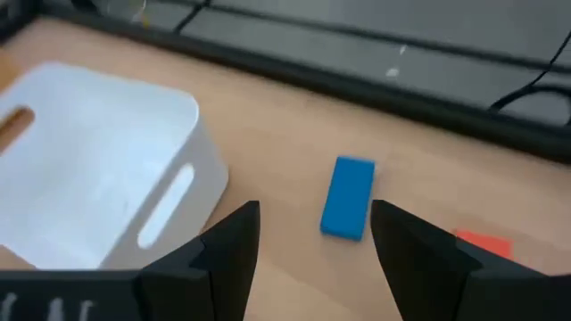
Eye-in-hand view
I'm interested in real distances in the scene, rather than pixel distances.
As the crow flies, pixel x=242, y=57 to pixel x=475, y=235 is 25cm.
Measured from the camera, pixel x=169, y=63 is 33cm away.
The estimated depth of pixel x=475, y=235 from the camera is 17cm.
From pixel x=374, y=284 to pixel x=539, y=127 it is 16cm.
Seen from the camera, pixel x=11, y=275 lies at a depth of 3cm.
